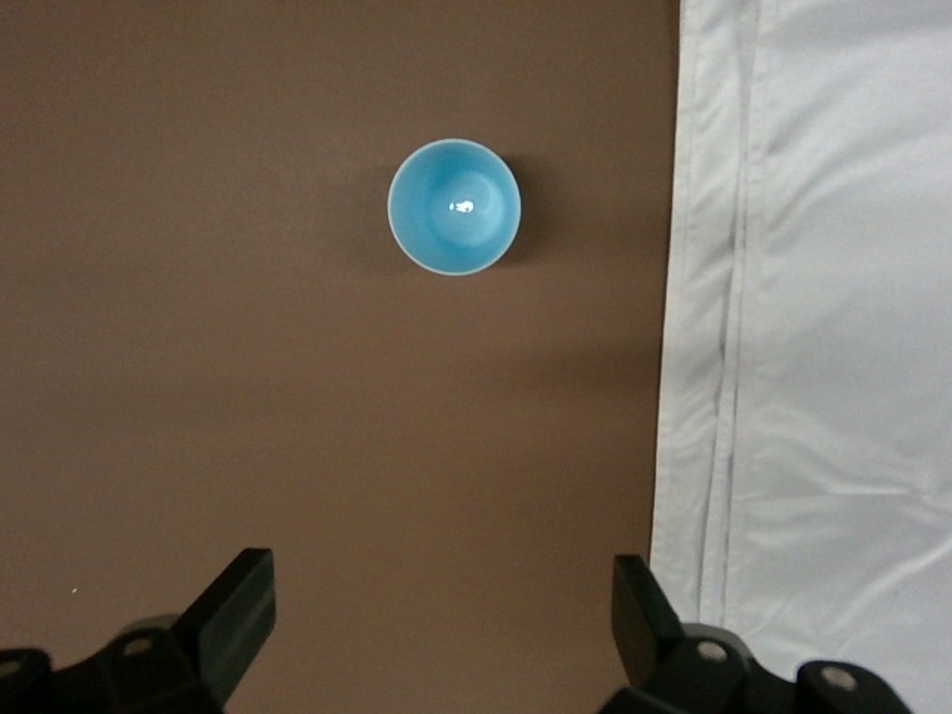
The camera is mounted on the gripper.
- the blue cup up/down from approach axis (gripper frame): up: 15 centimetres
